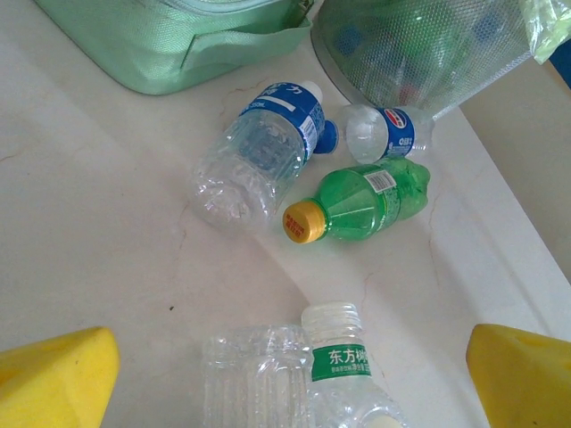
Which sideways move, left or right, gets the gripper away from the green label at 337,360?
A: right
B: left
=> B
Looking at this photo, which direction (right or left) should the gripper shift to avoid the yellow-capped green bottle at 359,200?
A: left
B: right
=> A
So in this shot, is the blue label at 399,124 right or left of the yellow cap at 304,218?
A: right
B: left
=> A
Please indicate whether the gripper jaws are to the right or left of the small bottle at 376,134 in the image.
A: right
B: left
=> B
